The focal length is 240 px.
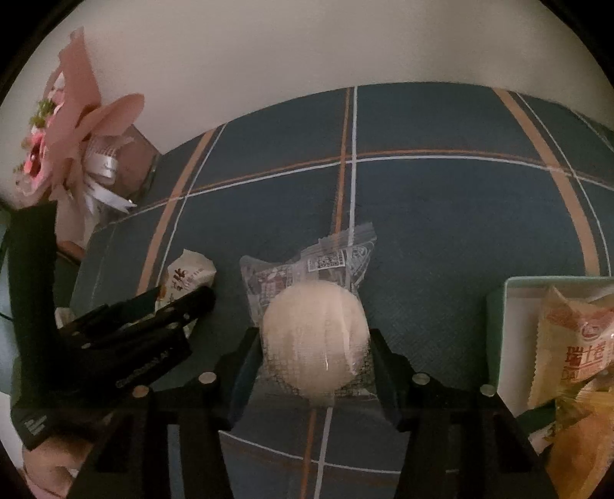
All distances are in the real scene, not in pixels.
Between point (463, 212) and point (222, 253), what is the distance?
7.50 inches

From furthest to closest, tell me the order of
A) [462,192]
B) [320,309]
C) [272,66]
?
[272,66]
[462,192]
[320,309]

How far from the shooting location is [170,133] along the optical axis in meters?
0.318

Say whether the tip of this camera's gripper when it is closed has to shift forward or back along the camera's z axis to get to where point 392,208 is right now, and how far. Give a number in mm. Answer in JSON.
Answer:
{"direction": "forward", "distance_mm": 25}

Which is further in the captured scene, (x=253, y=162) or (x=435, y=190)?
(x=253, y=162)

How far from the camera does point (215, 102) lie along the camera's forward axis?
270mm

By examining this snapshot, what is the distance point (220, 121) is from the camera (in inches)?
11.95

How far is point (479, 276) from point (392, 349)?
0.070m

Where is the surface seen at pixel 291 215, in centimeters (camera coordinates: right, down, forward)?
(-1.5, -4.2, 18.1)

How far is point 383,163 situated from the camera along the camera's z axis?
17.2 centimetres

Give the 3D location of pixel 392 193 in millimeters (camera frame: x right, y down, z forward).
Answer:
(60, -55, 159)

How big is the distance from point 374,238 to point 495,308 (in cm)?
8.8

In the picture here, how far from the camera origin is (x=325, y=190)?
0.590 feet

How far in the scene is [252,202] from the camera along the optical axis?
20.3cm

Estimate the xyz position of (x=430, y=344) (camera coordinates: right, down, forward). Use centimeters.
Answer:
(6.7, 4.3, 11.5)

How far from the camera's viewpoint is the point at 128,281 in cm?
23.9

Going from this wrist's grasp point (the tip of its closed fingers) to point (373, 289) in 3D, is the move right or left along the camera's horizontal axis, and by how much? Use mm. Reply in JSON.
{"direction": "right", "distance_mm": 37}

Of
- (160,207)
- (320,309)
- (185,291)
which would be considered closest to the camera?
(320,309)

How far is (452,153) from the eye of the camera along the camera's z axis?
154mm

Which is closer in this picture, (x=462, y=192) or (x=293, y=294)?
(x=293, y=294)

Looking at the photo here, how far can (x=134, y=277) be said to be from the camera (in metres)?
0.236

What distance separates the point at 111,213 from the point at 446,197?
53.8 centimetres

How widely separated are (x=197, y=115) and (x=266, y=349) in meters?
0.375

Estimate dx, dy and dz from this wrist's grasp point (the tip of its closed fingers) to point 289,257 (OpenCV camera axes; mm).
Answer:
(-16, -44, 38)

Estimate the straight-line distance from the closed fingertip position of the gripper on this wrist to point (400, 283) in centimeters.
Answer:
6.0

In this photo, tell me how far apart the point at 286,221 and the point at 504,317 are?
0.159 metres

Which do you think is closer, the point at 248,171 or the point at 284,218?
the point at 284,218
